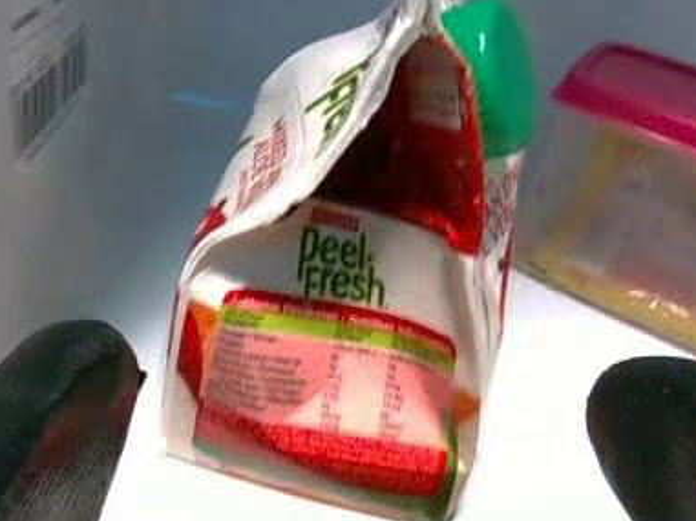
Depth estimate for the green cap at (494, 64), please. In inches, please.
5.8 in

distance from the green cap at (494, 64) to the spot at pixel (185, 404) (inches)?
3.8 in

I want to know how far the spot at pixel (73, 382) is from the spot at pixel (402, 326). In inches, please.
3.4 in

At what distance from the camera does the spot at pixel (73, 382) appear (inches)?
3.1 in

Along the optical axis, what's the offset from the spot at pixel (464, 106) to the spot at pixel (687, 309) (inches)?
3.9 in

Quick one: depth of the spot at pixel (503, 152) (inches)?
6.2 in

